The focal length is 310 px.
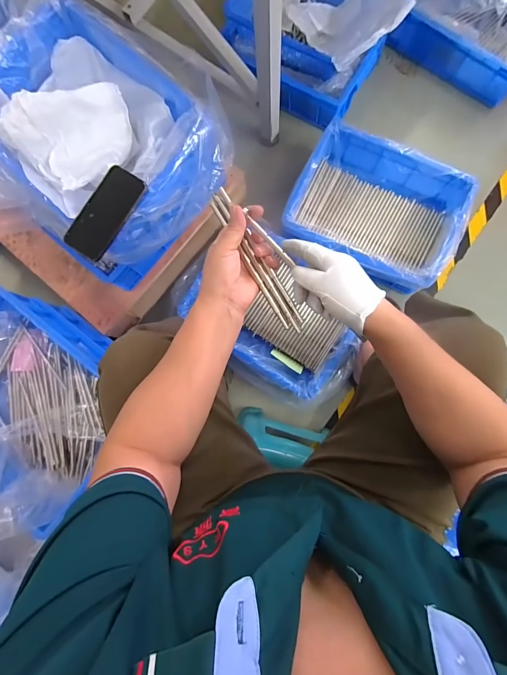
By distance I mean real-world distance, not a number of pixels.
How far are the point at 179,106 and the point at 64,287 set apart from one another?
53.5 cm

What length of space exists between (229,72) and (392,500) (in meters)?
1.009

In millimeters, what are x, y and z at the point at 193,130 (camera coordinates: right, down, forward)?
(-102, -355, 539)

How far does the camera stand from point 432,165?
0.803 m

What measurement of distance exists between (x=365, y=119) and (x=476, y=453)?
1.169m

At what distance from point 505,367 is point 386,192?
661 millimetres

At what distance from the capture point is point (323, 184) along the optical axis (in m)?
0.870

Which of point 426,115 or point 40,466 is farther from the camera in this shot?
point 426,115

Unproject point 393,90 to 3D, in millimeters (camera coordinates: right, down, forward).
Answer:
(449, -797, 1012)

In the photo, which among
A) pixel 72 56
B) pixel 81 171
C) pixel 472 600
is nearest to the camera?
pixel 472 600

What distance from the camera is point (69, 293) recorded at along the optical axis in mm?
834

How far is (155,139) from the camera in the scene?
1.876 feet

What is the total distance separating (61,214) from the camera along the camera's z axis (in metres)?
0.541

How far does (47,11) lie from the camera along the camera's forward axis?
1.899 ft

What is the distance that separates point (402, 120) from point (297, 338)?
84.2cm

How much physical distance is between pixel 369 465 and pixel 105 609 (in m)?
0.380

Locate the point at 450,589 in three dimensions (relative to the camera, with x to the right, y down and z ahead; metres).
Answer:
(0.126, 0.162, 0.201)

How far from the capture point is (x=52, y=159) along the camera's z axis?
56.0 centimetres

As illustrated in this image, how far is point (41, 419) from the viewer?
2.171 ft

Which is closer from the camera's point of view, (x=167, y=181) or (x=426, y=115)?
(x=167, y=181)

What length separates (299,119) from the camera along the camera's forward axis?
0.947m

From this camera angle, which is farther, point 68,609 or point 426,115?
point 426,115

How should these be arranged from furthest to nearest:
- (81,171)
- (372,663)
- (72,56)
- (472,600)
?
(72,56)
(81,171)
(472,600)
(372,663)
